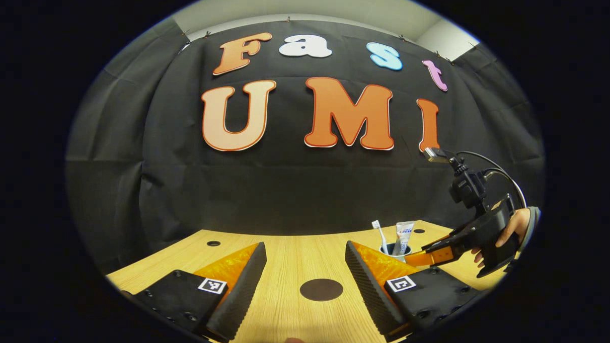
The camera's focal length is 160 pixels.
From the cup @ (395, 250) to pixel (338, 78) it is 711 millimeters.
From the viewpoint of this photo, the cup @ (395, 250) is 294 millimeters away.
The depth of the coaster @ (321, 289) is 290 millimeters.
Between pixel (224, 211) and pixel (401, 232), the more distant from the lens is pixel (224, 211).
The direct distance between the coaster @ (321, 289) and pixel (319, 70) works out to 849 millimeters.
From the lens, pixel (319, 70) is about 550 millimeters away.
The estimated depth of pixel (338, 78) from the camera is 562 millimeters.
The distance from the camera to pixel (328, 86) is 561 millimeters.
